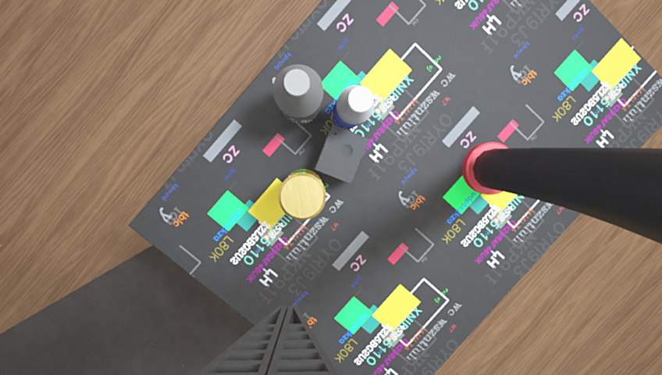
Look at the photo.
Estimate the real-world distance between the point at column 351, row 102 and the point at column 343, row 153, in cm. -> 13 centimetres
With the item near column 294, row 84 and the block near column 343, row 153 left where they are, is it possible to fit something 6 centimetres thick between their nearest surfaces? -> no
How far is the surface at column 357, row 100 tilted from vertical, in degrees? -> 90 degrees
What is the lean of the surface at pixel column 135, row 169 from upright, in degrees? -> 90 degrees
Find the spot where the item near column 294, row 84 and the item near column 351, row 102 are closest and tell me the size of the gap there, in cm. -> 2 centimetres
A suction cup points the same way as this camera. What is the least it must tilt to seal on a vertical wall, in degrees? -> 84 degrees
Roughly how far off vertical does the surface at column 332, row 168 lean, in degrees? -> 90 degrees
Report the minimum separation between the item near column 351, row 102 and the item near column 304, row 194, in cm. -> 9 centimetres
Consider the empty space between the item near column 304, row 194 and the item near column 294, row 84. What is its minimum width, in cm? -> 8 centimetres
